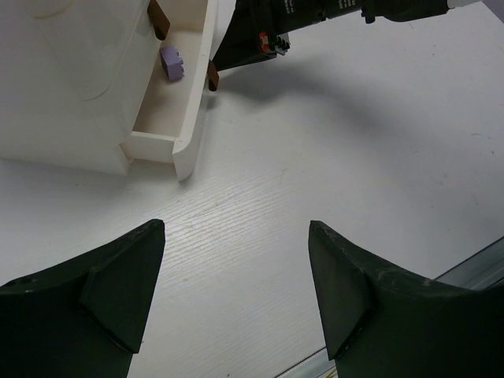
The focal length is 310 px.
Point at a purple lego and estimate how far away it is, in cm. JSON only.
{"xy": [172, 62], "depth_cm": 41.5}
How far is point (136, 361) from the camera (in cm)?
31.8
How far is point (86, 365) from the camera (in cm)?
8.1
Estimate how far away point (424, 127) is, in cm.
47.0
